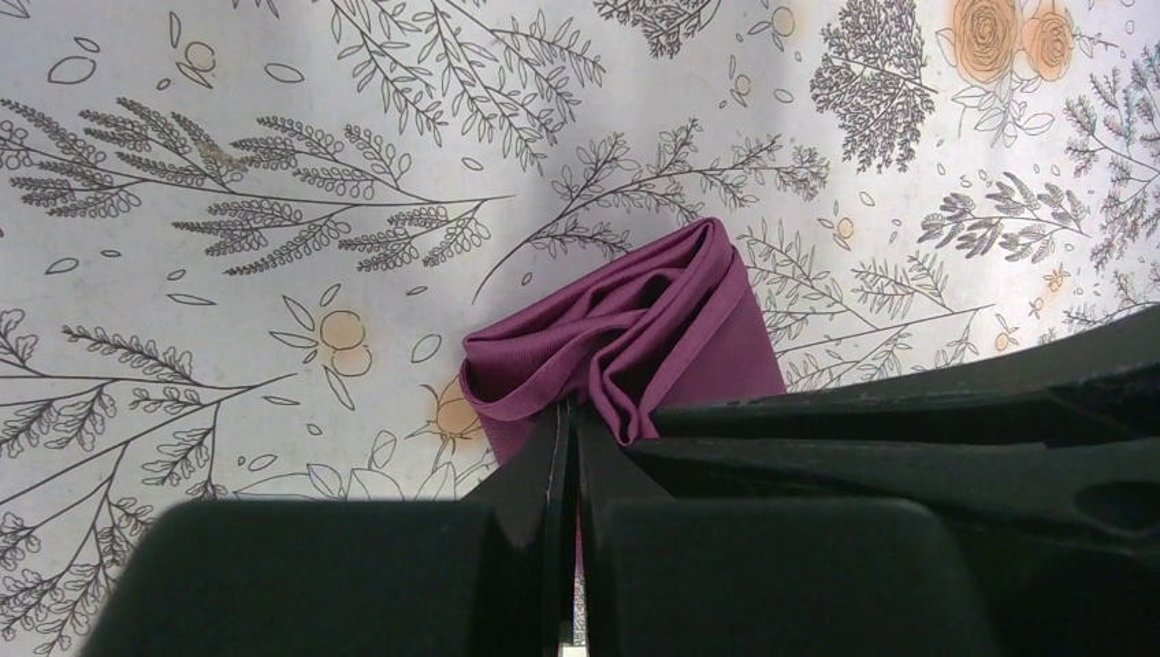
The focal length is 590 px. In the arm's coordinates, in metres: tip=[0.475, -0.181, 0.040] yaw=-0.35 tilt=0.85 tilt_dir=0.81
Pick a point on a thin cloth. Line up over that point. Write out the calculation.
Thin cloth: at (642, 341)
Where the gripper would land: (574, 408)
Gap right in the image ≈ 0.014 m
Gap up in the image ≈ 0.017 m
Image right, in the arm's axes = (cos(yaw), sin(yaw)) = (cos(-0.35), sin(-0.35)) = (0.939, -0.343)
Image up, in the arm's axes = (-sin(yaw), cos(yaw)) = (0.343, 0.939)
Move = gap right × image right + gap up × image up = 0.014 × (0.939, -0.343) + 0.017 × (0.343, 0.939) = (0.019, 0.011) m
Target = tip + move = (0.475, -0.181) + (0.019, 0.011) = (0.494, -0.170) m
Distance to move = √(0.019² + 0.011²) = 0.022 m
Lined up already (within 0.02 m)? 0.022 ≥ 0.02, so no
